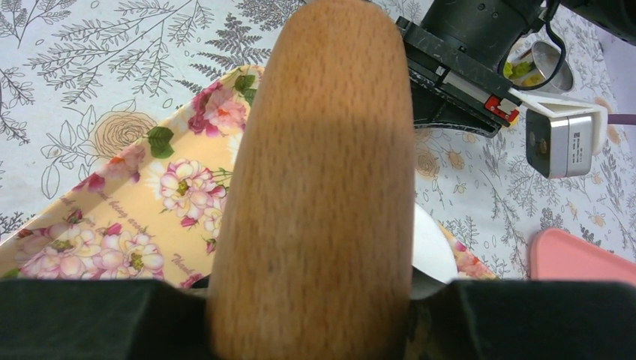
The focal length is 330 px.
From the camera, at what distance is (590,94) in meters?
0.46

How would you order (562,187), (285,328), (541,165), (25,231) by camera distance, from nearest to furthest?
(285,328), (25,231), (541,165), (562,187)

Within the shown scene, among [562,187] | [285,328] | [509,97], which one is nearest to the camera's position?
[285,328]

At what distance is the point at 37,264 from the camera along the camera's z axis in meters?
0.17

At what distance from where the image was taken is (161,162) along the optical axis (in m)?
0.21

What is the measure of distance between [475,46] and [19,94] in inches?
10.83

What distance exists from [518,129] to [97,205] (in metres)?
0.41

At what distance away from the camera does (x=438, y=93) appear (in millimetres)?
202

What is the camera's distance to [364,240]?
0.05 metres

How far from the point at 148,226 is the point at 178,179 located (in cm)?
3.4

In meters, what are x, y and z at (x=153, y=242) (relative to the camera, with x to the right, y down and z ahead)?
(-0.100, 0.035, 0.193)

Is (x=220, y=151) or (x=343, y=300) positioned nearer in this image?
(x=343, y=300)

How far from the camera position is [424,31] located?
0.595ft

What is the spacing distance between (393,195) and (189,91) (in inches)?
8.75

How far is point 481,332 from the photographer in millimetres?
32

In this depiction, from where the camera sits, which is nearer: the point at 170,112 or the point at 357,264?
the point at 357,264

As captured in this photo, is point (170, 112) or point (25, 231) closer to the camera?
point (25, 231)

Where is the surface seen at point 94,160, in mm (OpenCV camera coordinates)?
(-140, -15, 198)

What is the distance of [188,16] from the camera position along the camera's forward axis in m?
0.26

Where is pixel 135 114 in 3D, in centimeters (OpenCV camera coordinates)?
(-12.5, -4.7, 21.6)

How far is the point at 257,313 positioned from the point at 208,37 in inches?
10.28

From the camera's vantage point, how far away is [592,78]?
0.48 metres

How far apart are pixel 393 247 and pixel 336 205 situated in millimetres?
12
